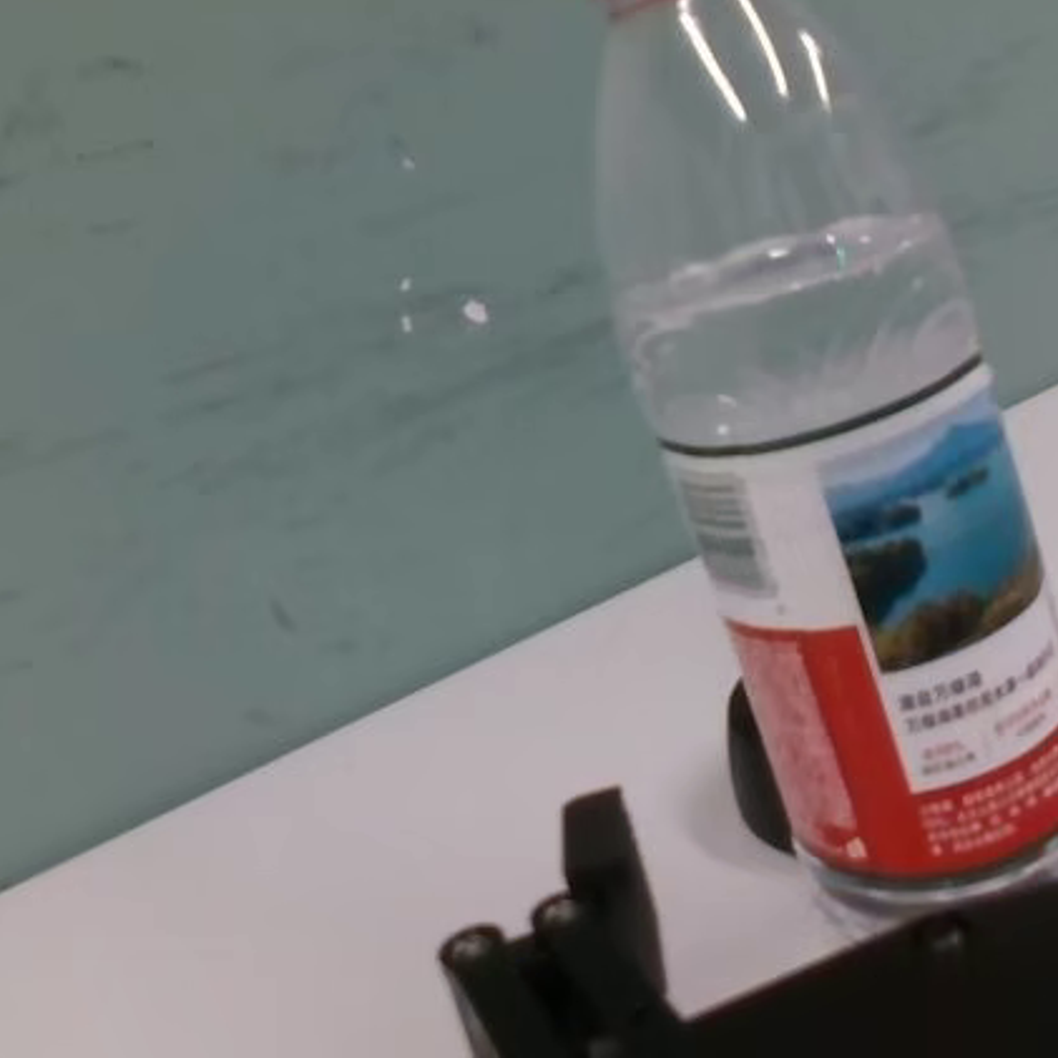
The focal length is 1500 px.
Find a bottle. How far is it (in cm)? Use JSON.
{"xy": [792, 315], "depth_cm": 25.4}
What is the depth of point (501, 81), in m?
0.55
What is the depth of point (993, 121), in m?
0.63
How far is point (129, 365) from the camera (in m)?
0.51
